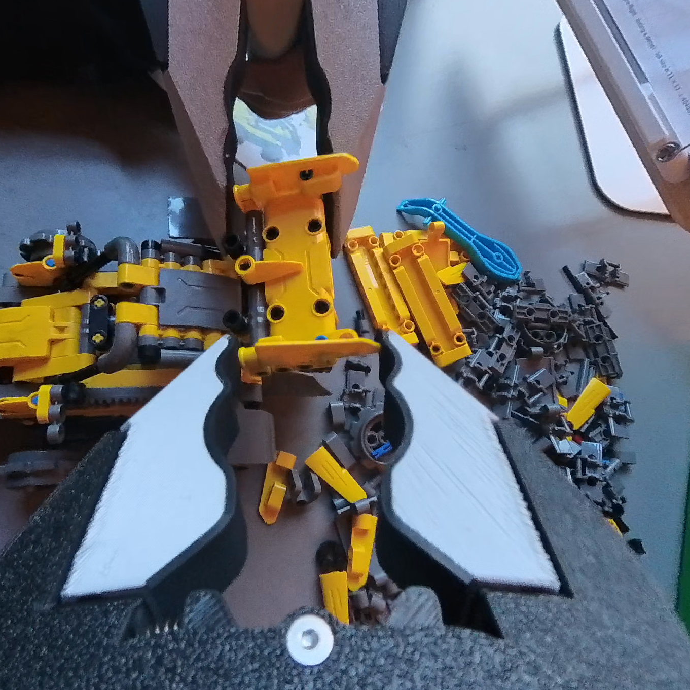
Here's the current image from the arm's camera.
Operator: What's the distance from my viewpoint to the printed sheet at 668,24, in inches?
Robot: The printed sheet at 668,24 sits about 12 in away.
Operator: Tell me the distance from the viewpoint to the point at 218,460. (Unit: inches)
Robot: I'd estimate 3 in.
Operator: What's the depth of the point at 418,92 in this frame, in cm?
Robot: About 36 cm from the camera.
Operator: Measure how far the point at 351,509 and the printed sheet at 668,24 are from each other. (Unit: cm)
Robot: It's about 37 cm.
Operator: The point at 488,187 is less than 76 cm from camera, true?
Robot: yes
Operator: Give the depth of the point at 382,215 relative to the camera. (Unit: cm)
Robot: Estimated at 31 cm.
